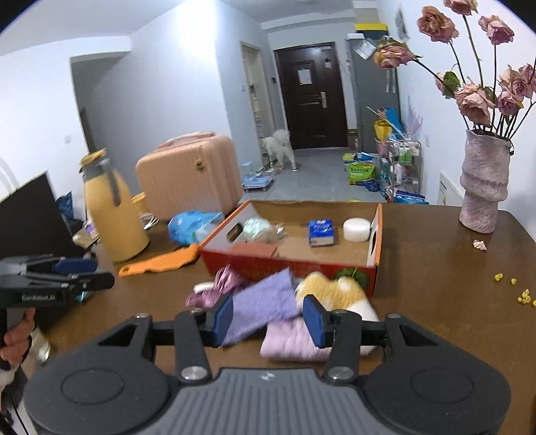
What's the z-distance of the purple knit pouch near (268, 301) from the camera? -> about 13.6in
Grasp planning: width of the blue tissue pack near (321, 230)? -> about 2.2in
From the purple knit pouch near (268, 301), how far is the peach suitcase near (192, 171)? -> about 17.8in
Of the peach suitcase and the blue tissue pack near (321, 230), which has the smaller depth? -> the blue tissue pack
